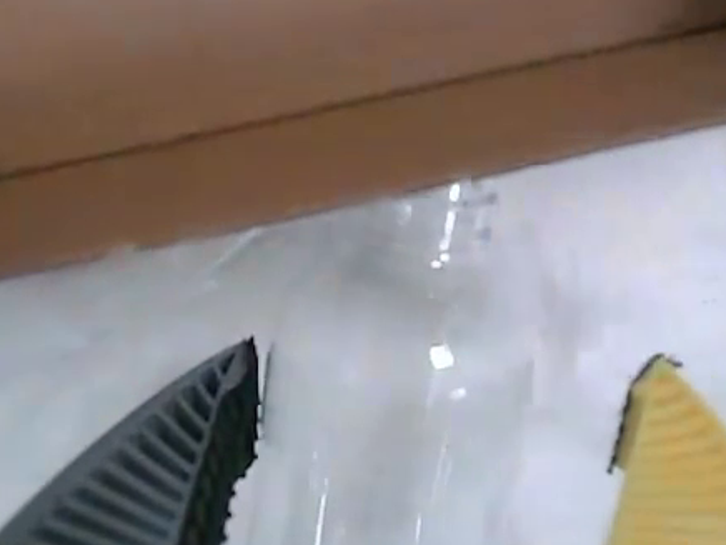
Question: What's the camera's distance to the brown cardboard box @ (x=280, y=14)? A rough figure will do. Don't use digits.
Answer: twelve centimetres

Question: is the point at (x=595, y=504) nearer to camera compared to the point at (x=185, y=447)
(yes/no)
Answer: no

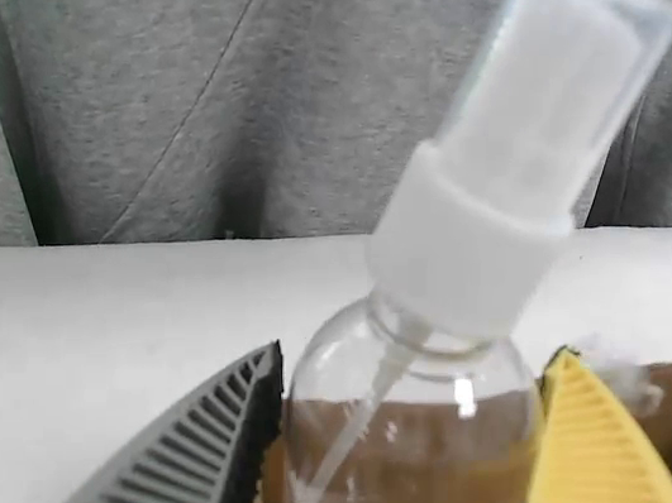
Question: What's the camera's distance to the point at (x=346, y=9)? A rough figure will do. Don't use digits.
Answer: twenty-six centimetres

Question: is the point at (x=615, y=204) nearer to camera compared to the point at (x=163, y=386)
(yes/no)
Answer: no

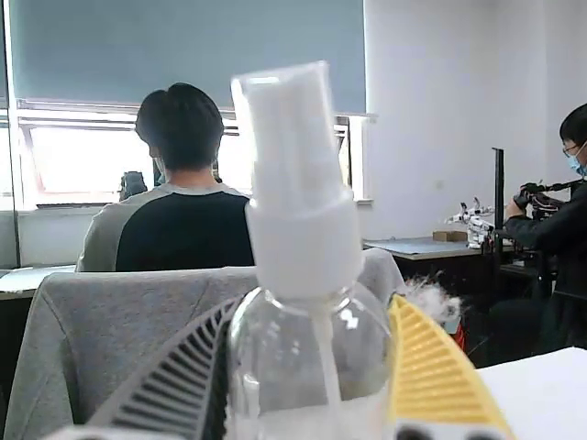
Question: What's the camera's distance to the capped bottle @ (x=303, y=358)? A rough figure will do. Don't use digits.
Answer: nine centimetres

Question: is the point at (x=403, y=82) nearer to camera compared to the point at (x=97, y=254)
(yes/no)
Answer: no

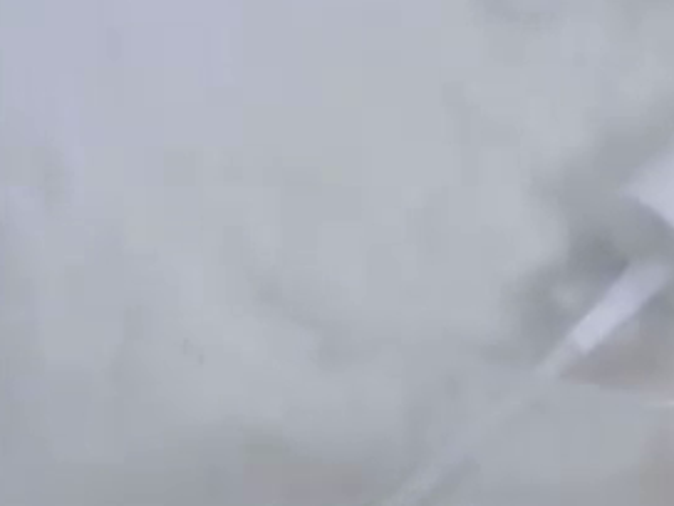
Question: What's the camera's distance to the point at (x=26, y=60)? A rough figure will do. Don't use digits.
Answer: twenty-one centimetres

